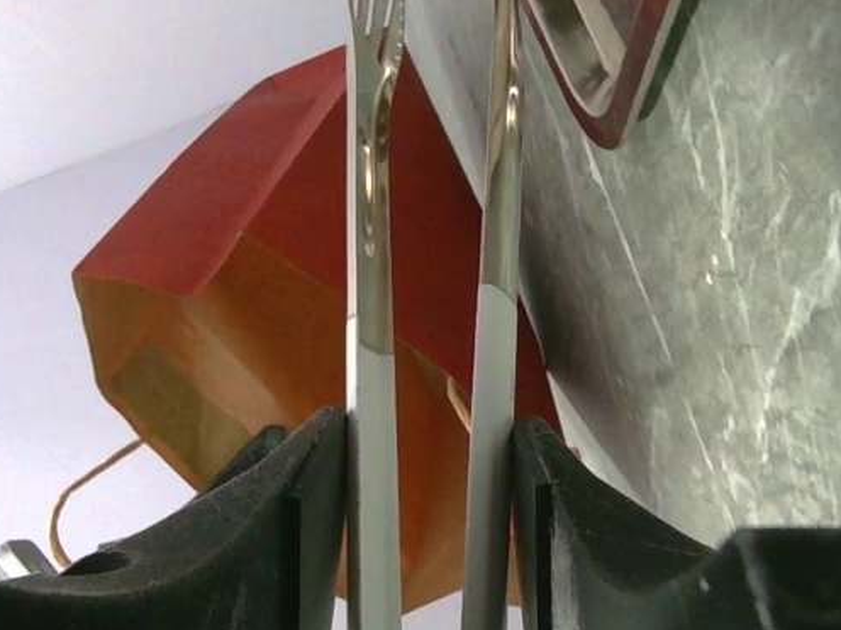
On screen, must the bag seen at x=209, y=280 move down or up to reach the thin silver utensil seen at x=373, y=585? -> down
In the picture, would the bag seen at x=209, y=280 be moved right or left to get to the thin silver utensil seen at x=373, y=585? -> right
The thin silver utensil seen at x=373, y=585 stays put while the bag seen at x=209, y=280 is moved to it. Is that move closer to the camera or farther from the camera? -> closer
